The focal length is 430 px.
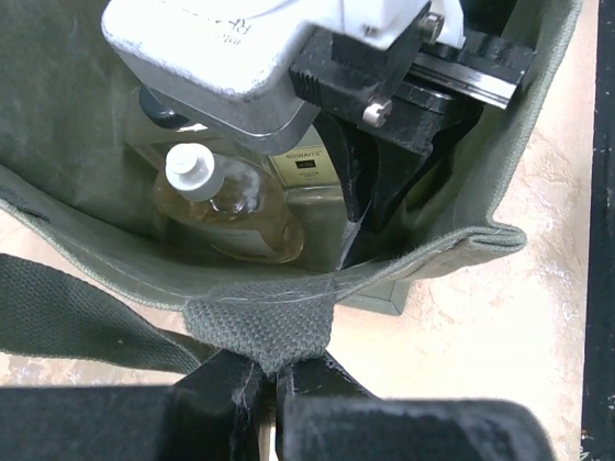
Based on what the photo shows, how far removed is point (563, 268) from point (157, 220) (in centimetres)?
36.2

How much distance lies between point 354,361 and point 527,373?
149mm

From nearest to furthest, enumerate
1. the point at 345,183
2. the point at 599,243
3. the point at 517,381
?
the point at 345,183
the point at 517,381
the point at 599,243

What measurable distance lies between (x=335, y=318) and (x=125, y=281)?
0.853 feet

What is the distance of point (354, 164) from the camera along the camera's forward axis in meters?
0.191

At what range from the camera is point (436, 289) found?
1.281ft

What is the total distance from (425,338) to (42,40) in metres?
0.355

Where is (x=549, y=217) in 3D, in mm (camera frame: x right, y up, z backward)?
(225, 12, -397)

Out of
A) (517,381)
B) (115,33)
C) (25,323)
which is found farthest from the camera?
(517,381)

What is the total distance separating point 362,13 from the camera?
0.242 feet

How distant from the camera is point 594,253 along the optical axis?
38.9 cm

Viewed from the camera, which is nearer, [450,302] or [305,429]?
[305,429]

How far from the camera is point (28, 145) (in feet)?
0.770

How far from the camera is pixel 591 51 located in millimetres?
435

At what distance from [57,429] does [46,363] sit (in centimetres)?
46.5

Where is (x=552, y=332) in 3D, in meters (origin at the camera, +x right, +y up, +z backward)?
(0.215, -0.089, -0.370)

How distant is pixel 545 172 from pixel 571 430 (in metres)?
0.229

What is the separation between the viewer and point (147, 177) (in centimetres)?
34.5

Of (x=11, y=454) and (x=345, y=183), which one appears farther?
(x=345, y=183)

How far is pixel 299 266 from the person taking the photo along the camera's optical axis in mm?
401

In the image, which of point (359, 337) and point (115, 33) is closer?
point (115, 33)

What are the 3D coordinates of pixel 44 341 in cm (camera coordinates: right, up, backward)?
(-9.4, -4.0, -14.9)

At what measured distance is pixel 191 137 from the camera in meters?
0.278
